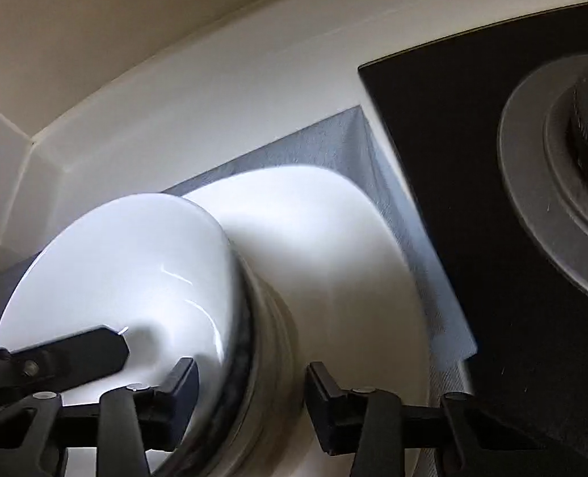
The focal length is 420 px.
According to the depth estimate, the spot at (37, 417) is 68 mm from the camera.
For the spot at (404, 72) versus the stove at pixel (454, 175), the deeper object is the spot at (404, 72).
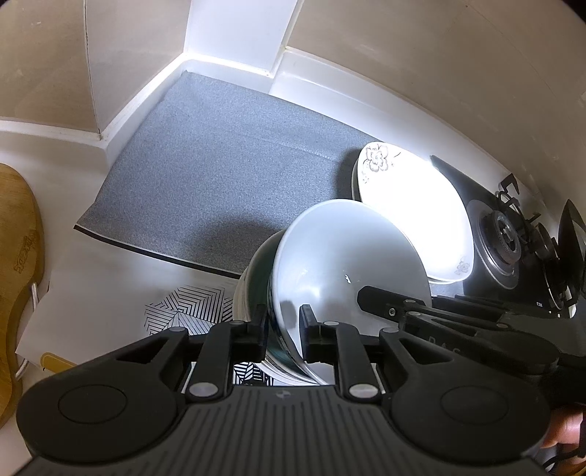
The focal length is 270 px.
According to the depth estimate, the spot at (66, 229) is 207 mm from the camera.
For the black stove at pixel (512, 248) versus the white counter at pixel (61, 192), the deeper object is the black stove.
